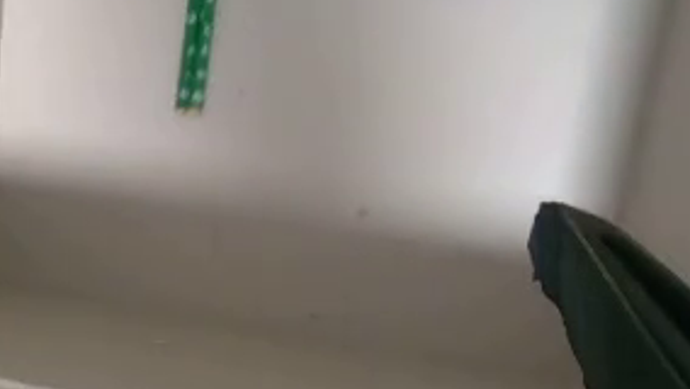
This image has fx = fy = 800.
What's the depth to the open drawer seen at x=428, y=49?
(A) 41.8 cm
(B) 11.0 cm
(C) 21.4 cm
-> A
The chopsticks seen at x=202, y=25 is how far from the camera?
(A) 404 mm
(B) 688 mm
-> A
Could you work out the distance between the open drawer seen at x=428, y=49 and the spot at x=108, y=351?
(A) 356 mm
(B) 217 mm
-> B
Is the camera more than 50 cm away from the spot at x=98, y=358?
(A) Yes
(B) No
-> B
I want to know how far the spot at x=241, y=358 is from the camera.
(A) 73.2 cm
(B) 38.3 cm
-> B
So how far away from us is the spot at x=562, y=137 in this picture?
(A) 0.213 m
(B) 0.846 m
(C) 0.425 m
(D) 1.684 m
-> C
